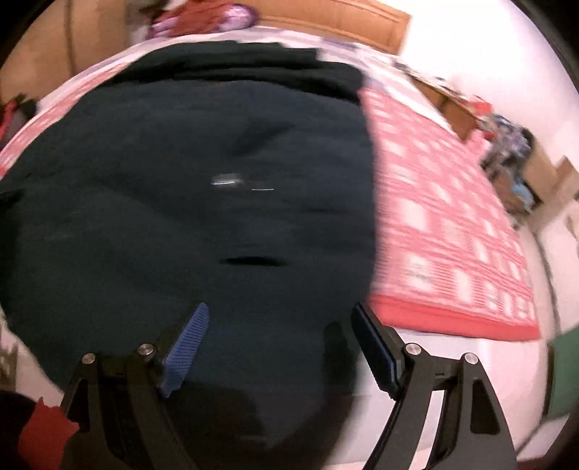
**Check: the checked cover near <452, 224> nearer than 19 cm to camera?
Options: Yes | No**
No

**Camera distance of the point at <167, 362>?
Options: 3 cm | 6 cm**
6 cm

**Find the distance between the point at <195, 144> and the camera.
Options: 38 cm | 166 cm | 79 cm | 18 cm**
18 cm

